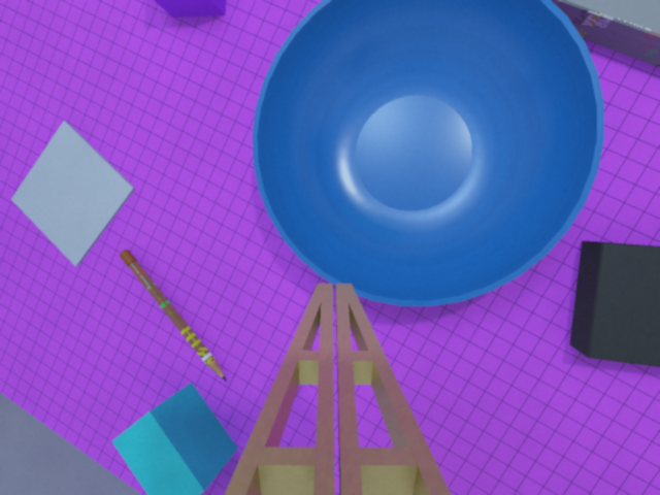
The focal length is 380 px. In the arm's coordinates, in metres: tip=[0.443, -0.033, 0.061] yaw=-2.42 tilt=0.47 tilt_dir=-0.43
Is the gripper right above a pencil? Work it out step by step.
Pencil: at (171, 311)
Spot straight below the gripper: (373, 259)
Offset right in the image ≈ -0.142 m
Offset up in the image ≈ -0.040 m
Image right, in the arm's axes = (cos(yaw), sin(yaw)) = (cos(-2.42), sin(-2.42)) = (-0.751, -0.661)
Image up, in the arm's axes = (-sin(yaw), cos(yaw)) = (0.661, -0.751)
Move = offset right × image right + offset up × image up = -0.142 × (-0.751, -0.661) + (-0.040) × (0.661, -0.751) = (0.080, 0.124) m
Goal = tip + move = (0.443, -0.033) + (0.080, 0.124) = (0.523, 0.091) m
Length of the move = √(0.080² + 0.124²) = 0.148 m
Lined up (within 0.02 m)? 0.148 ≥ 0.02, so no
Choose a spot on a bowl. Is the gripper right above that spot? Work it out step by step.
Bowl: at (428, 142)
Spot straight below the gripper: (373, 259)
Offset right in the image ≈ 0.031 m
Offset up in the image ≈ 0.070 m
Image right, in the arm's axes = (cos(yaw), sin(yaw)) = (cos(-2.42), sin(-2.42)) = (-0.751, -0.661)
Image up, in the arm's axes = (-sin(yaw), cos(yaw)) = (0.661, -0.751)
Move = offset right × image right + offset up × image up = 0.031 × (-0.751, -0.661) + 0.070 × (0.661, -0.751) = (0.023, -0.073) m
Goal = tip + move = (0.443, -0.033) + (0.023, -0.073) = (0.466, -0.106) m
Length of the move = √(0.023² + (-0.073)²) = 0.077 m
Lined up (within 0.02 m)? 0.077 ≥ 0.02, so no
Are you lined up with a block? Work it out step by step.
Block: at (176, 446)
Spot straight below the gripper: (373, 259)
Offset right in the image ≈ -0.115 m
Offset up in the image ≈ -0.113 m
Image right, in the arm's axes = (cos(yaw), sin(yaw)) = (cos(-2.42), sin(-2.42)) = (-0.751, -0.661)
Image up, in the arm's axes = (-sin(yaw), cos(yaw)) = (0.661, -0.751)
Move = offset right × image right + offset up × image up = -0.115 × (-0.751, -0.661) + (-0.113) × (0.661, -0.751) = (0.012, 0.161) m
Goal = tip + move = (0.443, -0.033) + (0.012, 0.161) = (0.455, 0.128) m
Length of the move = √(0.012² + 0.161²) = 0.161 m
Lined up (within 0.02 m)? 0.161 ≥ 0.02, so no
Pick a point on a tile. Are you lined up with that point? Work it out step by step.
Tile: at (72, 193)
Spot straight below the gripper: (373, 259)
Offset right in the image ≈ -0.225 m
Offset up in the image ≈ 0.044 m
Image right, in the arm's axes = (cos(yaw), sin(yaw)) = (cos(-2.42), sin(-2.42)) = (-0.751, -0.661)
Image up, in the arm's axes = (-sin(yaw), cos(yaw)) = (0.661, -0.751)
Move = offset right × image right + offset up × image up = -0.225 × (-0.751, -0.661) + 0.044 × (0.661, -0.751) = (0.198, 0.116) m
Goal = tip + move = (0.443, -0.033) + (0.198, 0.116) = (0.641, 0.083) m
Length of the move = √(0.198² + 0.116²) = 0.229 m
Lined up (within 0.02 m)? 0.229 ≥ 0.02, so no
